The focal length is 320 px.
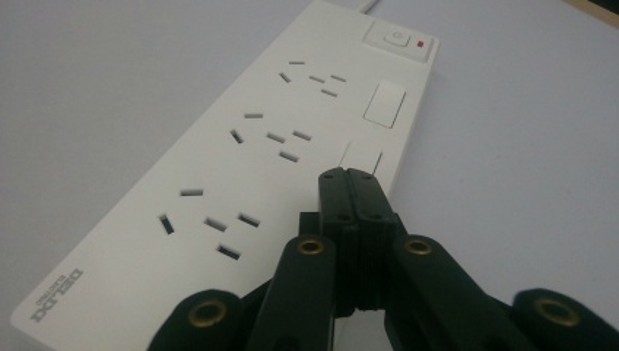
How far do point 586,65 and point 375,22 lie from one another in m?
0.180

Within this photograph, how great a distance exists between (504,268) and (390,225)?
9.7 cm

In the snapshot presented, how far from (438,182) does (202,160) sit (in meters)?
0.115

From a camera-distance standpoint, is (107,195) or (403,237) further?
(107,195)

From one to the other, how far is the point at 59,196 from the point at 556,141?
265 millimetres

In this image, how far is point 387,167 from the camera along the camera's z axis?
5.23 inches

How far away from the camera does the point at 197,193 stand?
11.7 cm

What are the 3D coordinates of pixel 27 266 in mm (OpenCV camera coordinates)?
(-105, 34, 118)

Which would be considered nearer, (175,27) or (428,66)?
(428,66)

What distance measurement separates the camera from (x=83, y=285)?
0.093 metres

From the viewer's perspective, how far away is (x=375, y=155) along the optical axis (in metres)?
0.136

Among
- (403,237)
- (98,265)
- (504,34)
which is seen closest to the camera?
(403,237)

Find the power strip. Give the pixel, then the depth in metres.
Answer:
(241, 154), 0.129 metres

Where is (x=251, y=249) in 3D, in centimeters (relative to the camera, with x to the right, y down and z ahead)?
(-1.9, 2.5, 10.6)

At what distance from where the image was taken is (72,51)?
18.4 centimetres

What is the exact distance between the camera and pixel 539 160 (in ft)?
0.591

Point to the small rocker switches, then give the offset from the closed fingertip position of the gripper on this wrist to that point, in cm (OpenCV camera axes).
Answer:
(361, 157), offset (1.3, -1.4, 2.2)

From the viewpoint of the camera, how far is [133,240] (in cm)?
10.3

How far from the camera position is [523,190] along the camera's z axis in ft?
0.544
